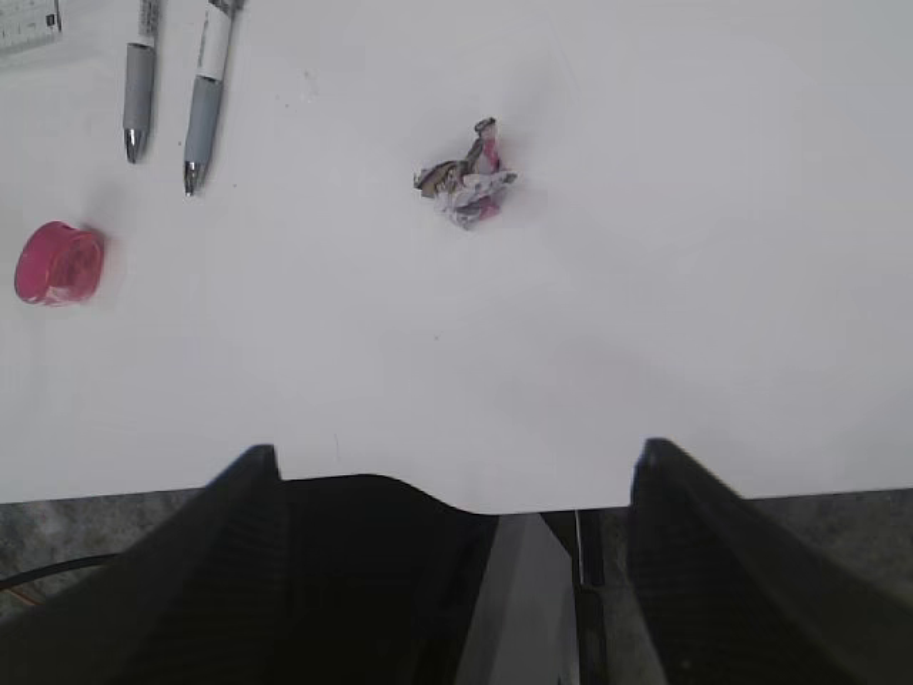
how far do I still have to push forward to be even with the ruler
[A] 51.0 inches [B] 10.9 inches [C] 23.6 inches
B
Horizontal alignment with the ruler requires moving which way, left or right?
[A] right [B] left
B
Looking at the wrist feed, should the fingers be moved up or down to point at the ruler?
[A] down [B] up
B
